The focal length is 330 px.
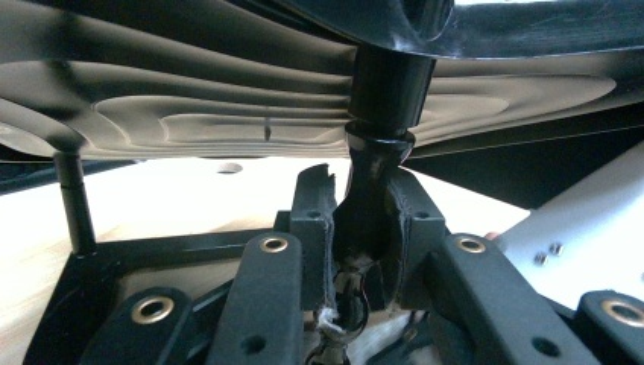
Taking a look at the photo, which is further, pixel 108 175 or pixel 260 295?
pixel 108 175

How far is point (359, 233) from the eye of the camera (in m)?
0.094

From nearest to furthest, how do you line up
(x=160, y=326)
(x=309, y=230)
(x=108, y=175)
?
(x=160, y=326) < (x=309, y=230) < (x=108, y=175)

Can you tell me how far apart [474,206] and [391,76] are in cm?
48.8

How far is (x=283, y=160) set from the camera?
22.11 inches

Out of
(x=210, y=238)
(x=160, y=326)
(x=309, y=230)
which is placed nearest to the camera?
(x=160, y=326)

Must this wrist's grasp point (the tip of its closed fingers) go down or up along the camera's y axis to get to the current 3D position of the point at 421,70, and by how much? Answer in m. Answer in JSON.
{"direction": "up", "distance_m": 0.032}

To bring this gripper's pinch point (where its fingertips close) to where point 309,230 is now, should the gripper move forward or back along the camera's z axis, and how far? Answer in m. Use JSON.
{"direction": "back", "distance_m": 0.032}

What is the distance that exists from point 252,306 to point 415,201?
4.9cm

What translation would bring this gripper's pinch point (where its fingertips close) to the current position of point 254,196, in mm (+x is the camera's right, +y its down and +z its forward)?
(-98, 13, 321)

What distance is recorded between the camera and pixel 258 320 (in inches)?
2.14

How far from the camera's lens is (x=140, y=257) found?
293 mm

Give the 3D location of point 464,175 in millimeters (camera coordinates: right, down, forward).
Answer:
(261, -12, 598)

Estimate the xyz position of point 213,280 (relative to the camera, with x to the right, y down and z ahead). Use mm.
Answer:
(-94, 86, 286)

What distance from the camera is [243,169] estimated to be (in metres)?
0.505

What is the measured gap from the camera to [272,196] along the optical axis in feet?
1.443

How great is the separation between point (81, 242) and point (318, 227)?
0.281m

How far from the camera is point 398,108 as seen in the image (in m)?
0.079

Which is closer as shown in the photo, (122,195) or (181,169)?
(122,195)

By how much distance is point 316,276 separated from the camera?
8.3cm

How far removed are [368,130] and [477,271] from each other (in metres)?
0.042

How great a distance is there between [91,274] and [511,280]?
0.307 m

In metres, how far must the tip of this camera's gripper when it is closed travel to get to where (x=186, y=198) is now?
0.342

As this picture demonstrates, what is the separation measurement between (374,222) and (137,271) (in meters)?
0.267

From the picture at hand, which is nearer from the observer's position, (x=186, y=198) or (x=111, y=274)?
(x=111, y=274)

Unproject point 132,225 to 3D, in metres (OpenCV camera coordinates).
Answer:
(-0.197, 0.046, 0.342)

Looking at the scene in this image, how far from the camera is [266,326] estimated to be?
53mm
